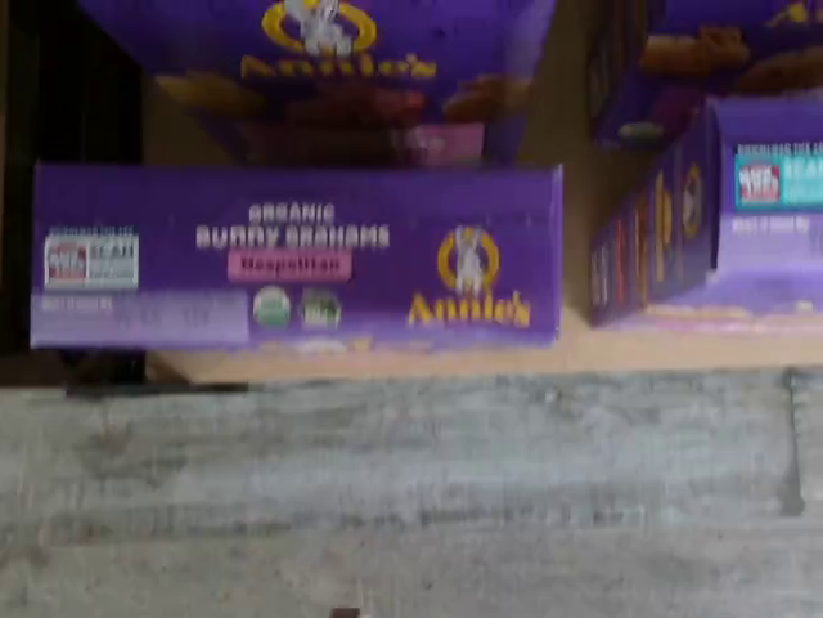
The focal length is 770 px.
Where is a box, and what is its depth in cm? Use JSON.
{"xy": [172, 258], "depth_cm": 19.9}
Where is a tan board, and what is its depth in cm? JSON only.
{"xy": [598, 177], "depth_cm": 39.9}
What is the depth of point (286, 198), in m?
0.198
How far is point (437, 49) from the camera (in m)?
0.246
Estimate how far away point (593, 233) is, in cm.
39.7
